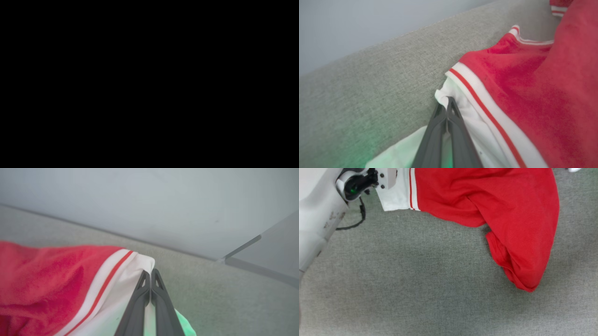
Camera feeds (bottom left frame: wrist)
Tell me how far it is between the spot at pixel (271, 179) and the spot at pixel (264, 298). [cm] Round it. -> 19 cm.
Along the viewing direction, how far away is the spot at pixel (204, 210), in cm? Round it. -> 24 cm.
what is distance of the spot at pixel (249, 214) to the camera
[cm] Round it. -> 22 cm.
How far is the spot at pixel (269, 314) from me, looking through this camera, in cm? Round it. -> 18 cm.
